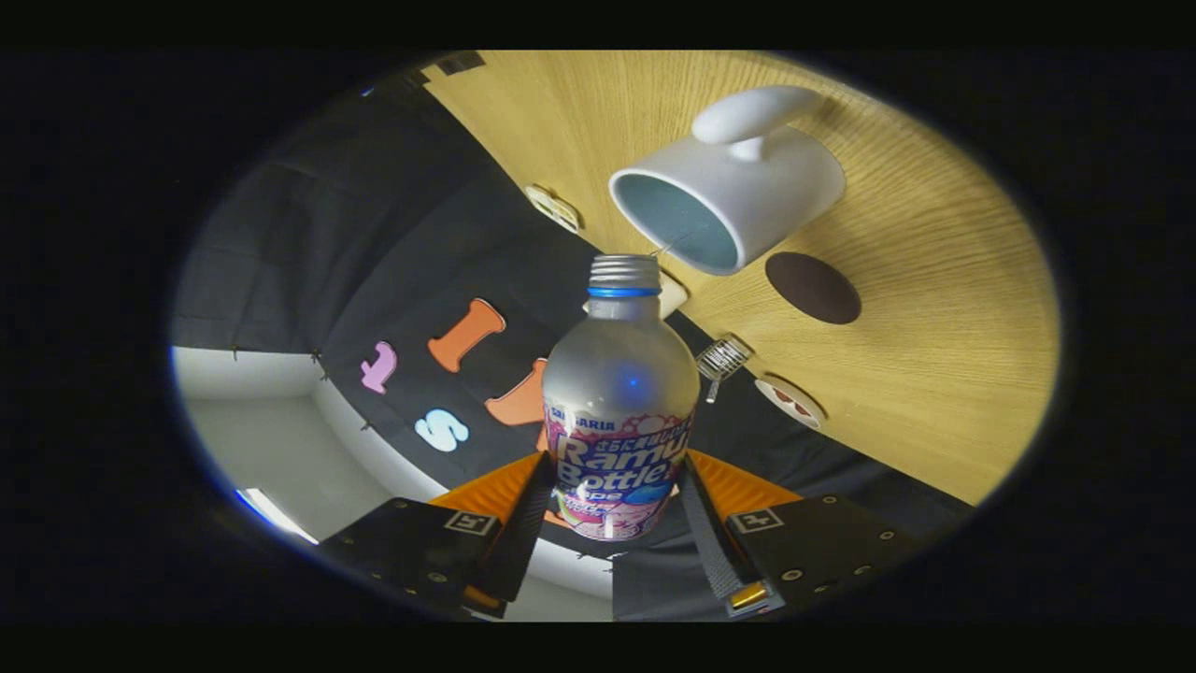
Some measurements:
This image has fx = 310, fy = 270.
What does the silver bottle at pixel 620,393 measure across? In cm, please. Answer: 5.9
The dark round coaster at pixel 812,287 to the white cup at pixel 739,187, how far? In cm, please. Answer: 19.8
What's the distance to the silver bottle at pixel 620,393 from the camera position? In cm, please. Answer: 10.0
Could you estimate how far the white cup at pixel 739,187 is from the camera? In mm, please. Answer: 85
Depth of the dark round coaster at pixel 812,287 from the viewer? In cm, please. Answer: 22.5
